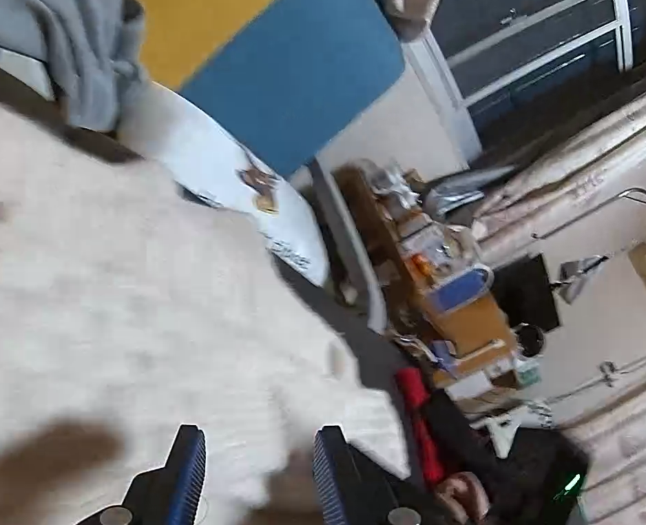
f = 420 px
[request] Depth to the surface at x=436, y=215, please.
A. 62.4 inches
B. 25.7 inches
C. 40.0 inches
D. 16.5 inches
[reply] A.
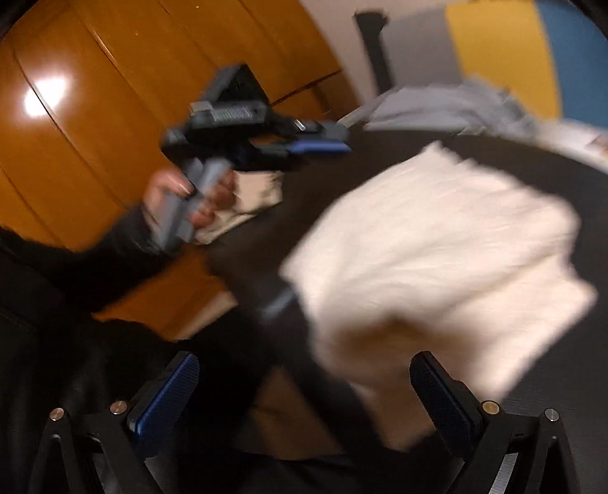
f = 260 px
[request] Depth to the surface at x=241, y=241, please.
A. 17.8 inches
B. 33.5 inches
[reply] A.
